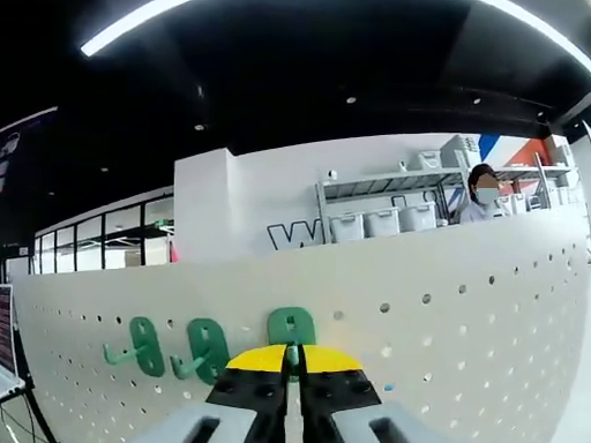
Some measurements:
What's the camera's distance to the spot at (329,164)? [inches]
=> 109.7 in
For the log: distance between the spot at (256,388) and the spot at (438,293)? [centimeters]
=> 10.9 cm
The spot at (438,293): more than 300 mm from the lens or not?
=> no
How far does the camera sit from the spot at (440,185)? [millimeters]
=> 2595 mm
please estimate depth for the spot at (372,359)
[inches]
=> 4.5 in
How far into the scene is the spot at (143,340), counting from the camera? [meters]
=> 0.127 m
